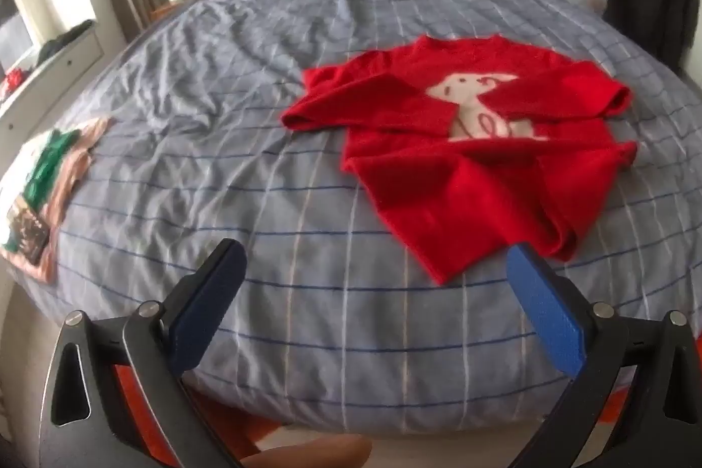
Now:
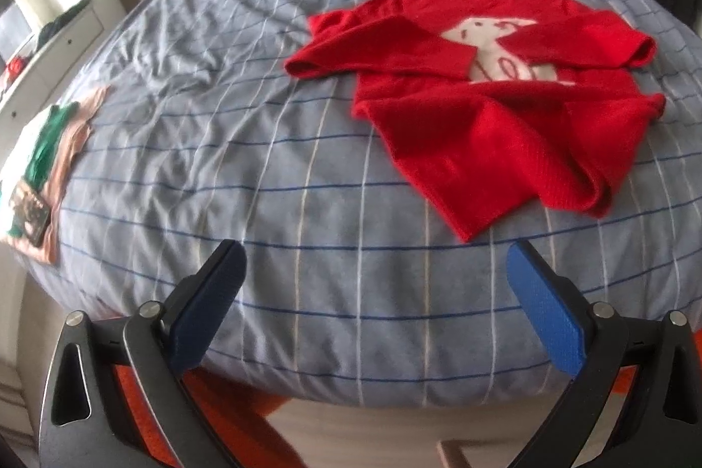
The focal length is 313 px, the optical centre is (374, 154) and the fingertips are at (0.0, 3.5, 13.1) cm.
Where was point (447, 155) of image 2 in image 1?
[426, 208]
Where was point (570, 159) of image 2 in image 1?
[538, 211]
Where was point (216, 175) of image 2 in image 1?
[216, 216]
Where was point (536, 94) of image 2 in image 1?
[510, 151]
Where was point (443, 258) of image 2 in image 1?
[421, 299]
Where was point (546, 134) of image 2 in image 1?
[516, 189]
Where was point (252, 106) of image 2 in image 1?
[250, 154]
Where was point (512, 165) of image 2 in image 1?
[484, 217]
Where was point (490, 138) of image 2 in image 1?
[464, 193]
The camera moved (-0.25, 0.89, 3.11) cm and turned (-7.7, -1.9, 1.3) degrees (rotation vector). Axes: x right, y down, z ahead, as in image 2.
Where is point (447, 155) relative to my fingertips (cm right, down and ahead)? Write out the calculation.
Same point in image 1: (426, 208)
Lens distortion: too large to triangulate
Depth ~ 25.3 cm
Right of the camera = (x - centre x) * depth / focal length = (447 - 374) * 25.3 / 313 = 5.9 cm
Down from the camera = (y - centre y) * depth / focal length = (155 - 154) * 25.3 / 313 = 0.1 cm
Offset = (right, down, depth) - fingertips = (5.9, 0.1, 25.3) - (0.0, 3.5, 13.1) = (5.9, -3.4, 12.2) cm
Between the fingers? no
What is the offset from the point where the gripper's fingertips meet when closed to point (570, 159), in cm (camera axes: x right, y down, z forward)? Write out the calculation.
Same point in image 1: (538, 211)
Lens distortion: too large to triangulate
Depth ~ 21.9 cm
Right of the camera ~ 15.9 cm
Down from the camera ~ 0.4 cm
Offset = (right, down, depth) - fingertips = (15.9, 0.4, 21.9) - (0.0, 3.5, 13.1) = (15.9, -3.1, 8.8) cm
Between the fingers? no
